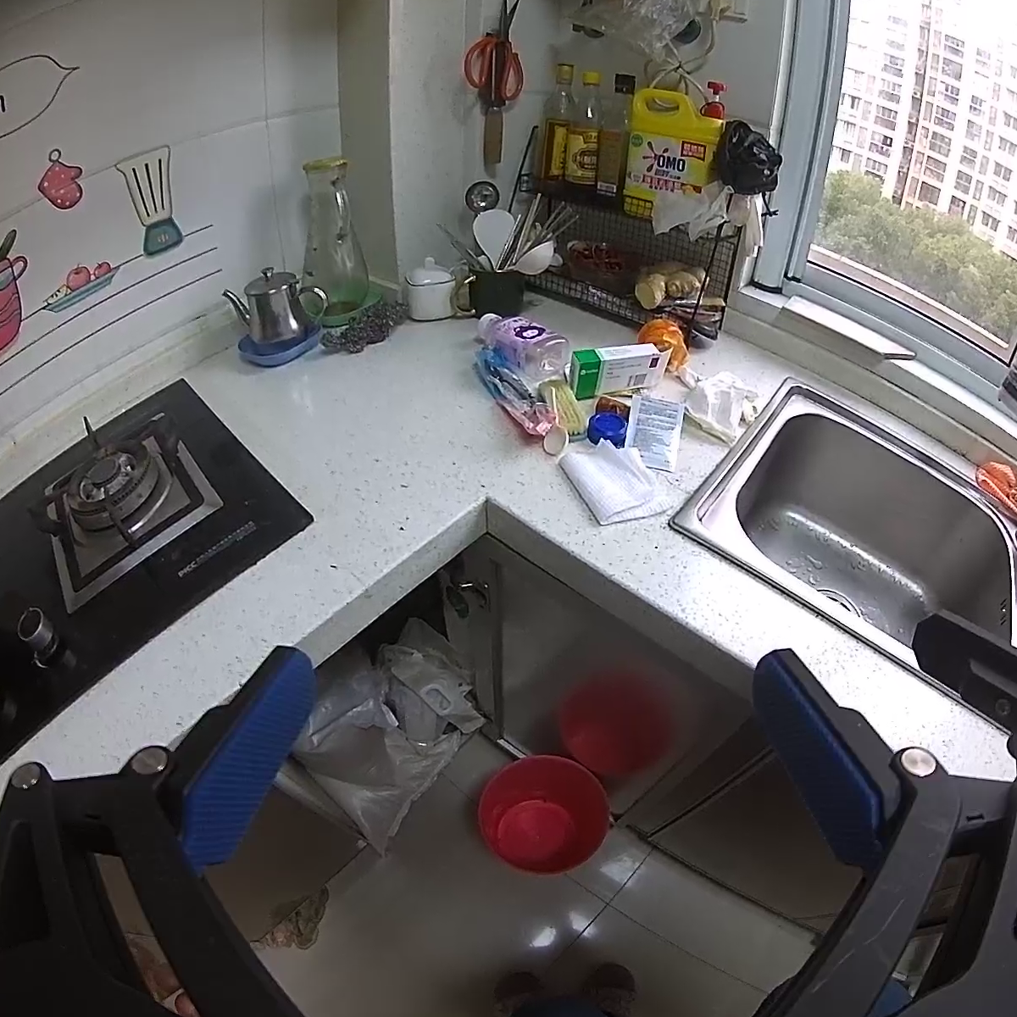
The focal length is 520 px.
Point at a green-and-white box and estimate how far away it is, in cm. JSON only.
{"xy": [619, 369], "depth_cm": 58.9}
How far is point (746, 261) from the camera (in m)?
0.708
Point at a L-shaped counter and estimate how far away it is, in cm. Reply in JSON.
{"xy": [386, 471], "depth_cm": 50.4}
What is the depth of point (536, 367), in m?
0.626
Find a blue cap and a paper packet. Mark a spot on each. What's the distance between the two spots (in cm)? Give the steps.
Blue cap: at (608, 429), depth ≈ 54.4 cm
Paper packet: at (658, 433), depth ≈ 54.8 cm
Gap in the image plane ≈ 5.5 cm
Depth gap = 54.8 - 54.4 = 0.4 cm
Distance = √(gap in the image plane² + depth gap²) = √(5.5² + 0.4²) = 5.5 cm
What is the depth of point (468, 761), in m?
0.982
